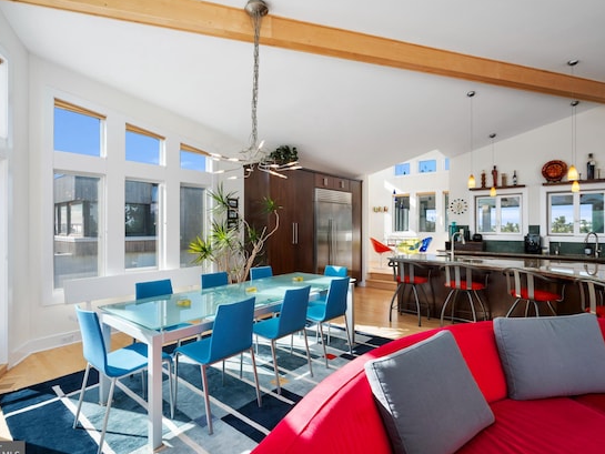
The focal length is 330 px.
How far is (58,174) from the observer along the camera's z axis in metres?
3.89

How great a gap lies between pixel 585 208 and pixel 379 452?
22.1 ft

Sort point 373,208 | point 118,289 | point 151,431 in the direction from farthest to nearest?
1. point 373,208
2. point 118,289
3. point 151,431

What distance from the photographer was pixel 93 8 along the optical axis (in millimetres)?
2637

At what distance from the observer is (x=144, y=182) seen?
4697 millimetres

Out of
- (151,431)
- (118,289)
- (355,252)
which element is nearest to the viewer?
(151,431)

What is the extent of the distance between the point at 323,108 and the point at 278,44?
72.6 inches

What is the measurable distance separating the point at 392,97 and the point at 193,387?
14.4 feet

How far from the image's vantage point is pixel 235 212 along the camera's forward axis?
18.5 feet

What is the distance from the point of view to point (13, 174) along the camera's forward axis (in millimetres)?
3263

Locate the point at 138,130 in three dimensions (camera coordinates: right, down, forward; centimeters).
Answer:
(-227, -133, 458)

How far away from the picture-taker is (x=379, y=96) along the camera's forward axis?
15.5 ft

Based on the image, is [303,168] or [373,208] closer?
[303,168]

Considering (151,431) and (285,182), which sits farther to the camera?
(285,182)

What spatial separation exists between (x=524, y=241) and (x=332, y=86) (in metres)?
4.85

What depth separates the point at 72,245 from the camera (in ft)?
13.2

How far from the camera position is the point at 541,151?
6.26 m

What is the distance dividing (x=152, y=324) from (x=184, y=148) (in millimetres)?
3657

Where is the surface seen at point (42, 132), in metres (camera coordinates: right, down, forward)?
(-2.88, -1.05, 3.69)

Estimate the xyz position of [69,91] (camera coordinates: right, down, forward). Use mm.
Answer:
(-2717, -1578, 3870)

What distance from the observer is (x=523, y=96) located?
16.6 ft

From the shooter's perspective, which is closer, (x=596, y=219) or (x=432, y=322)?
(x=432, y=322)

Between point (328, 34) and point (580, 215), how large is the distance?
565 centimetres
